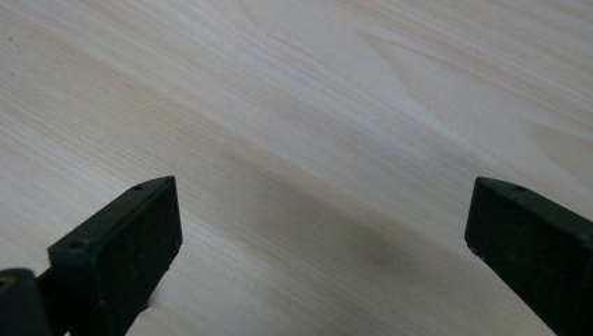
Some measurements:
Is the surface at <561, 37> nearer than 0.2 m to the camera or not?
yes
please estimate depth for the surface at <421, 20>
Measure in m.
0.141
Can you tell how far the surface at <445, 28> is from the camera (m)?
0.140
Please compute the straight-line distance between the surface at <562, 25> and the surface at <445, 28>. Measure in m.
0.052
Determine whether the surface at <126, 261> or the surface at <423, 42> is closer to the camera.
surface at <126, 261>
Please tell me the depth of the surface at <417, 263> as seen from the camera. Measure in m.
0.129
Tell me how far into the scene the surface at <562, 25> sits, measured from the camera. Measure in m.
0.138
